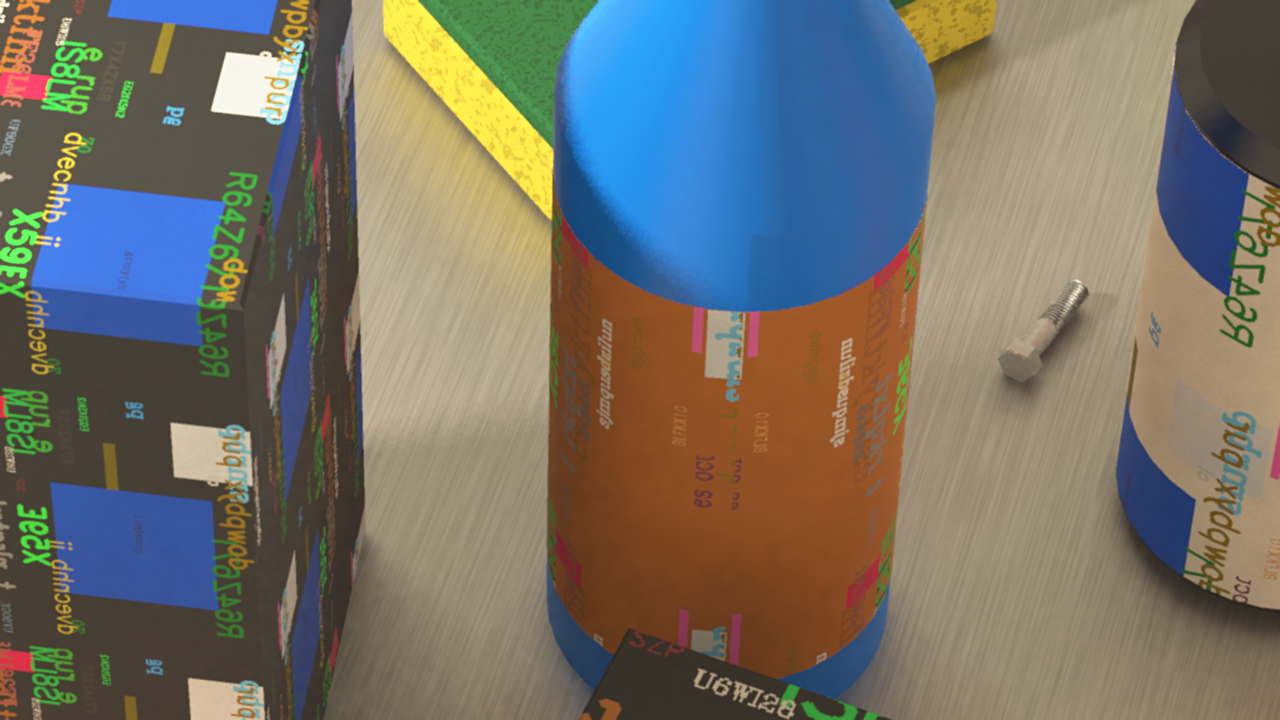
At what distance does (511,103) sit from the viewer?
1.040m

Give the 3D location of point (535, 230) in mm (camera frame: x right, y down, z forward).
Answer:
(-21, -26, 1049)

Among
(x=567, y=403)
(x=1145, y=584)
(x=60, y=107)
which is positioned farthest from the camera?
(x=1145, y=584)

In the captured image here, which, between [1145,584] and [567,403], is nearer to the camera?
[567,403]

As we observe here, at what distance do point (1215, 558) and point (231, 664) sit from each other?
0.681 ft

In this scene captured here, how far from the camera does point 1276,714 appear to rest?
971mm

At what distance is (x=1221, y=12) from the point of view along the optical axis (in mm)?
922

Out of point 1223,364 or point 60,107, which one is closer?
point 60,107

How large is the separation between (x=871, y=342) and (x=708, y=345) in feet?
0.104

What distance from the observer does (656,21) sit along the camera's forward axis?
0.855m

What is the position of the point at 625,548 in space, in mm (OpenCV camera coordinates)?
(-3, 34, 932)

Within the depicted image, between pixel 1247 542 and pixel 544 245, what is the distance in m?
0.165

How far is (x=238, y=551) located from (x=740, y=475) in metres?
0.103

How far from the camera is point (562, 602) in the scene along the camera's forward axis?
0.965 meters

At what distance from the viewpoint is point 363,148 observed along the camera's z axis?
1.063m

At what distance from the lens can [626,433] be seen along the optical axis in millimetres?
909

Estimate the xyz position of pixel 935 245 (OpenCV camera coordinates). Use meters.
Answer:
(0.060, -0.023, 1.049)

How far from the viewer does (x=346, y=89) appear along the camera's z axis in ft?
2.933

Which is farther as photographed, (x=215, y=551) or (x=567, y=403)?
(x=567, y=403)

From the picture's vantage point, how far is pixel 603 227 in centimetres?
87.5

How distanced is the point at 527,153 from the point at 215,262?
0.240m

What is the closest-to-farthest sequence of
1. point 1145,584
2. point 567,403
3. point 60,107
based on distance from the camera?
point 60,107 → point 567,403 → point 1145,584

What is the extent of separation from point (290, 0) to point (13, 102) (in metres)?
0.050
